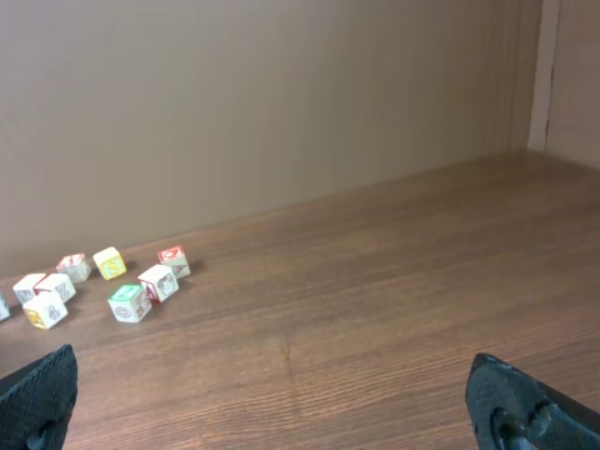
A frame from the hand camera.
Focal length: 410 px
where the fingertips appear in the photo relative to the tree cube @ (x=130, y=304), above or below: Below.
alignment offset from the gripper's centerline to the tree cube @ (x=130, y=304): Left 15.2 cm and down 18.5 cm.
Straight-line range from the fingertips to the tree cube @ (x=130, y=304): 37.0 cm.
